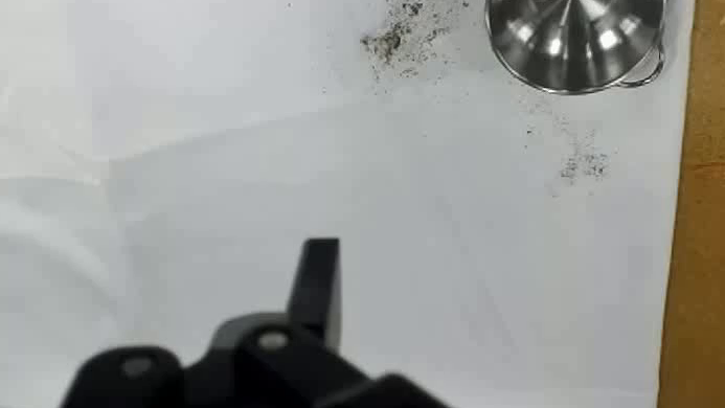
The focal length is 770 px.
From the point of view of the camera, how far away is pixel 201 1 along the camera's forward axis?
627 mm

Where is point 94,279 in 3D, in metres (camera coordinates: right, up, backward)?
(-0.284, -0.080, -0.843)

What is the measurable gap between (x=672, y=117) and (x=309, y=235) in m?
0.34

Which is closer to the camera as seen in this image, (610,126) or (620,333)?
(610,126)

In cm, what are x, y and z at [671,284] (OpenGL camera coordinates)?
(28.1, -7.3, -68.6)

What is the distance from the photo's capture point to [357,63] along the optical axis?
2.051 ft

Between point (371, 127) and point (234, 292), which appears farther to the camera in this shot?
point (234, 292)

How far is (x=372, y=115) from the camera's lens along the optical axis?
25.57 inches

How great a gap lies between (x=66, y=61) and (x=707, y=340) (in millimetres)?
640

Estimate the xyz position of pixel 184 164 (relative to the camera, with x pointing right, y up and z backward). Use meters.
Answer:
(-0.164, 0.037, -0.725)

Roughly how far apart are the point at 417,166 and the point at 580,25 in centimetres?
19.5

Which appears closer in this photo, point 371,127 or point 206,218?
point 371,127

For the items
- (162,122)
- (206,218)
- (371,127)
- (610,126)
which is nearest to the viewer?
(610,126)

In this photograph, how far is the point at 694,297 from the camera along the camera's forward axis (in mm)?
687

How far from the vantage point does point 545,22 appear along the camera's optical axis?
1.782 ft

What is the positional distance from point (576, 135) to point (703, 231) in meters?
0.15

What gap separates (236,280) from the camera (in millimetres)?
793

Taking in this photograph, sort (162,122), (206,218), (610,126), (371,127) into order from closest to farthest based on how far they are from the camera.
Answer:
(610,126) < (371,127) < (162,122) < (206,218)

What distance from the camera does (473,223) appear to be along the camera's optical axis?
68.8 cm

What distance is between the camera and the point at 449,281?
0.73 metres

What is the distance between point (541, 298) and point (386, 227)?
0.530 ft

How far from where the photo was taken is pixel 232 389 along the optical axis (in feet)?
0.37

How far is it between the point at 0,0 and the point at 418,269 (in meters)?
0.44
